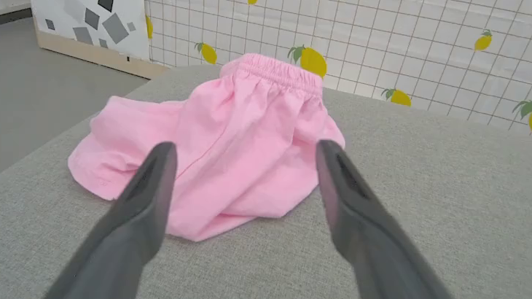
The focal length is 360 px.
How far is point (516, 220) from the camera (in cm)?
29.1
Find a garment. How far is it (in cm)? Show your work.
Location: (235, 133)
Edge pixels: (188, 97), (230, 230)
Span in pixels = √((230 - 188)² + (230 - 97)²) = 139 px
Physical span ≈ 10.8 cm
Distance = focal length · physical span / span in pixels = 360 · 10.8 / 139 = 28.0 cm
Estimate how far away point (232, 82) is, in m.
0.27
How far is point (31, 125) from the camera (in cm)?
105.3
